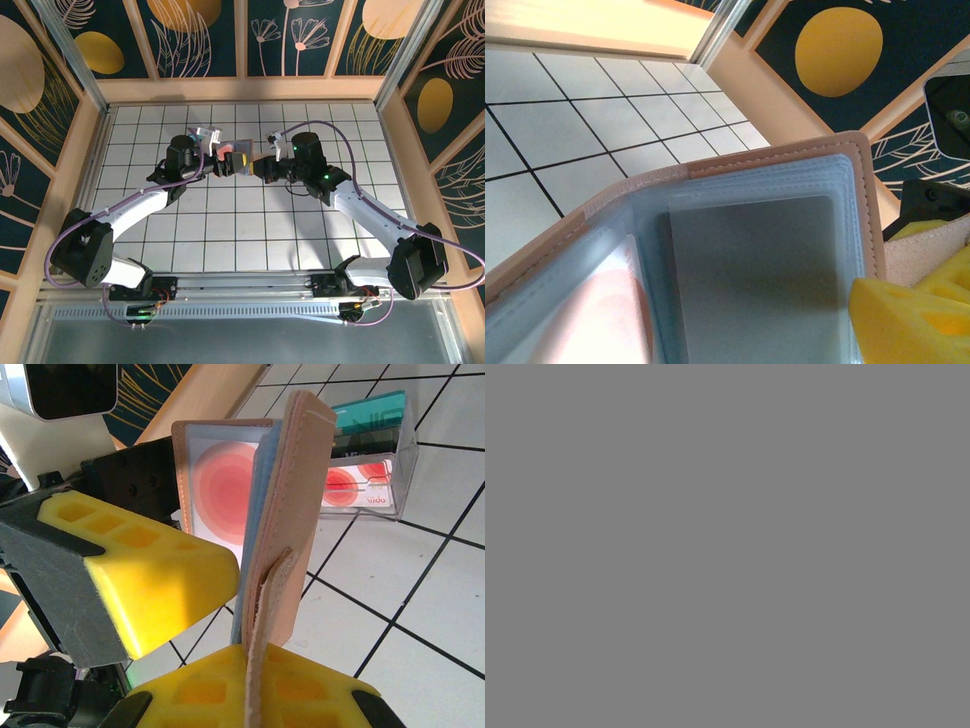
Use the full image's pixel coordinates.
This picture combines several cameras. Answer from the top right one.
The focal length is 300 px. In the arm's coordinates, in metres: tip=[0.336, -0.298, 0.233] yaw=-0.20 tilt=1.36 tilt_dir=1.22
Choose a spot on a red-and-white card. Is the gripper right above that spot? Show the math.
Red-and-white card: at (599, 319)
Spot straight below the gripper: (654, 349)
Error right in the picture ≈ -0.034 m
Error up in the picture ≈ -0.011 m (measured parallel to the ground, though from here the point appears above the landing spot)
Picture right, in the arm's axes = (cos(yaw), sin(yaw)) = (cos(-0.20), sin(-0.20)) = (0.980, -0.199)
Picture up, in the arm's axes = (-sin(yaw), cos(yaw)) = (0.199, 0.980)
Move = error right * picture right + error up * picture up = -0.034 * (0.980, -0.199) + (-0.011) * (0.199, 0.980) = (-0.036, -0.004) m
Goal = tip + move = (0.336, -0.298) + (-0.036, -0.004) = (0.300, -0.302) m
Length of the move = sqrt((-0.036)^2 + (-0.004)^2) = 0.036 m
Lined up (within 0.02 m)? 0.036 >= 0.02, so no
